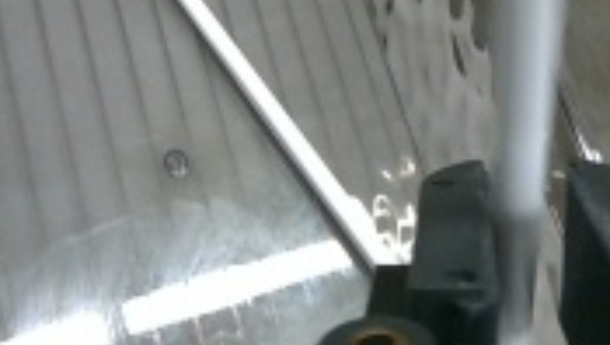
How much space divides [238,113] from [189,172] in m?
0.023

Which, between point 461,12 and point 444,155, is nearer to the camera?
point 461,12

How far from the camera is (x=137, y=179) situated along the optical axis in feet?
0.705

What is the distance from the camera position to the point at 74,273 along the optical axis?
0.202 m

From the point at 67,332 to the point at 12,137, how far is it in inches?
2.06

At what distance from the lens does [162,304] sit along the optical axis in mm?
204

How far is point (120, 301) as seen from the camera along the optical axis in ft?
0.664

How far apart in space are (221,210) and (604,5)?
0.398 ft

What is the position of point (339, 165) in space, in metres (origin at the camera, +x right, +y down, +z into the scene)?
(0.011, -0.002, 0.232)

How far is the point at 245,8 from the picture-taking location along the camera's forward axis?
0.244m

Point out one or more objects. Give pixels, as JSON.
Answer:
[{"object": "white chopstick", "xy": [531, 15]}]

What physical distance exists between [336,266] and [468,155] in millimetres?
50

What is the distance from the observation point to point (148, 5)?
0.771 ft

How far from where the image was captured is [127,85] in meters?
0.224

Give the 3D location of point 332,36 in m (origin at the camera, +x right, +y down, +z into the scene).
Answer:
(0.010, -0.044, 0.248)

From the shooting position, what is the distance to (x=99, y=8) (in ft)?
0.757
